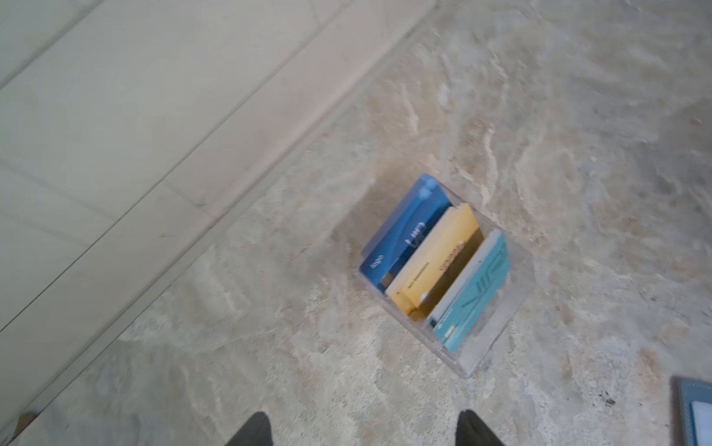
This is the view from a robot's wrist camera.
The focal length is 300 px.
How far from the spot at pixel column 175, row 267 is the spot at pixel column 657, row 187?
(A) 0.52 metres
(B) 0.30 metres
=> (A) 0.52 metres
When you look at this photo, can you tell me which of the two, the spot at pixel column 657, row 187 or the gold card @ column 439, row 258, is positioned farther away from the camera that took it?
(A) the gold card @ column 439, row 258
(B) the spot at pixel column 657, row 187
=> (B) the spot at pixel column 657, row 187
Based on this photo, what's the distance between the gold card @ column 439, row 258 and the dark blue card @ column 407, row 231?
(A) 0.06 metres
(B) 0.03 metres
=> (B) 0.03 metres
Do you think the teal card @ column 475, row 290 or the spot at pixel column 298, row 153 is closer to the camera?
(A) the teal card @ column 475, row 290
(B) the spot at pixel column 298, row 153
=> (A) the teal card @ column 475, row 290
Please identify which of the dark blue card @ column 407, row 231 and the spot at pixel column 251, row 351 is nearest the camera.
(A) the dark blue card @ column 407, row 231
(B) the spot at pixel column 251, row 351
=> (A) the dark blue card @ column 407, row 231
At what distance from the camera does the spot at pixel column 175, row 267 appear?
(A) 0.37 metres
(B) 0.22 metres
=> (A) 0.37 metres
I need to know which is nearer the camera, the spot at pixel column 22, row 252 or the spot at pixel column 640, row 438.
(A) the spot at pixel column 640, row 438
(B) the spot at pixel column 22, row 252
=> (A) the spot at pixel column 640, row 438
